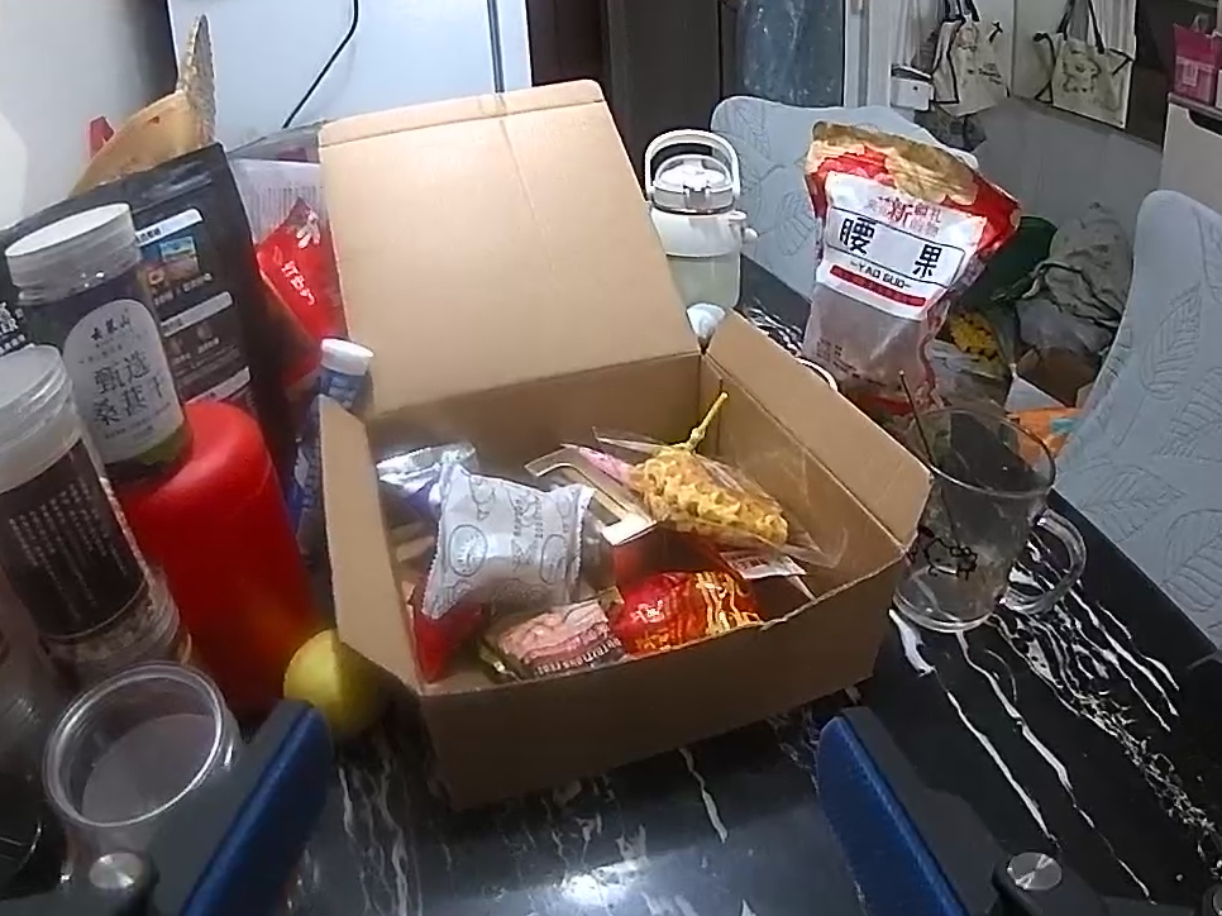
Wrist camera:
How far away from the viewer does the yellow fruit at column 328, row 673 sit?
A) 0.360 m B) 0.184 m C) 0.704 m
A
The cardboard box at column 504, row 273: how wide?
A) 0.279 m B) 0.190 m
A
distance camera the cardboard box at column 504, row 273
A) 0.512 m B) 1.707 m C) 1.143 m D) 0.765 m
A
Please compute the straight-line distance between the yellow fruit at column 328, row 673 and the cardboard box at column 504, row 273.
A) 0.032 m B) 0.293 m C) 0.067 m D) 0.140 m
B
